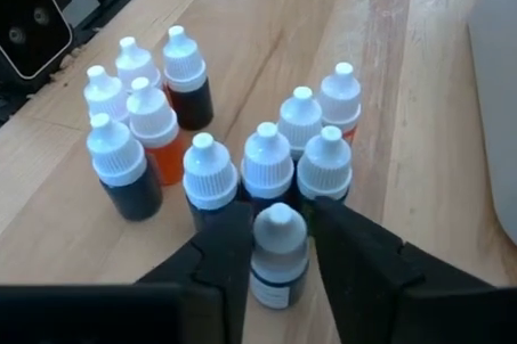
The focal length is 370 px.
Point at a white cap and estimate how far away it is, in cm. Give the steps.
Pixel: (211, 173)
Edge pixels: (184, 170), (237, 172)
Size in pixels = √((237 - 184)² + (172 - 170)²) = 53 px
True size ≈ 1.7 cm
Distance from the camera = focal length · true size / size in pixels = 370 · 1.7 / 53 = 11.9 cm
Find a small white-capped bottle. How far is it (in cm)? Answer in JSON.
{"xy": [280, 259], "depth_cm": 9.9}
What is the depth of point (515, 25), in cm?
14.4
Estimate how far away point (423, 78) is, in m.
0.19
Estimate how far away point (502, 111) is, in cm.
14.5
